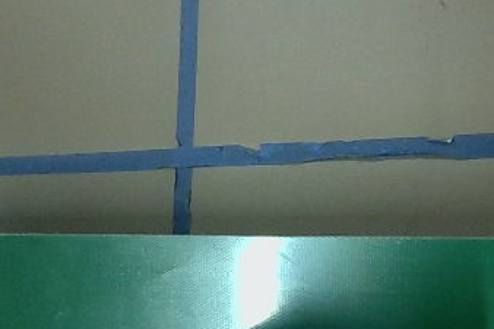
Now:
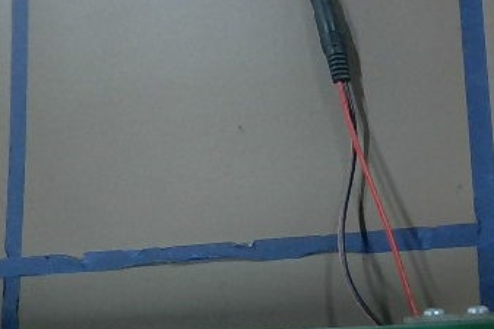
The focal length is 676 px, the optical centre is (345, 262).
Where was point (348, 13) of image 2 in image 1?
out of view
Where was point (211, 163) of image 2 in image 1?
[406, 45]
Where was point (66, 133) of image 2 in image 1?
[242, 11]
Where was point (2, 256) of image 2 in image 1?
[173, 145]
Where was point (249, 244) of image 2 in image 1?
[447, 140]
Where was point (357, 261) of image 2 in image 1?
out of view
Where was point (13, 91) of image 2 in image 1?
out of view
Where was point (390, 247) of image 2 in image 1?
out of view
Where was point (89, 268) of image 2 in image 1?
[266, 161]
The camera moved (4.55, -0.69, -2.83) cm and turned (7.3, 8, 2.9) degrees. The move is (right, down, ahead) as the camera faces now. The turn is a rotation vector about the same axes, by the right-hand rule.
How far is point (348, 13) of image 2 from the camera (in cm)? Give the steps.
Same point in image 1: out of view, so can't triangulate
Depth by eye: about 31.4 cm
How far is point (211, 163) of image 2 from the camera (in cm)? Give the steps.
Same point in image 1: (406, 45)
Lens distortion: small
Without the rotation = (406, 45) rotated by (-7.3, -8, -2.9) degrees = (302, 137)
Shift in x = 302 - 211 = 91 px
Pixels from centre = 302 - 345 = -43 px
Depth = (focal length * move right - pixels from centre * move ahead) / shift = (676 * 4.55 - (-43) * (-2.83)) / 91 = (3075.8 - 121.69) / 91 = 2954.11 / 91 = 32.5 cm
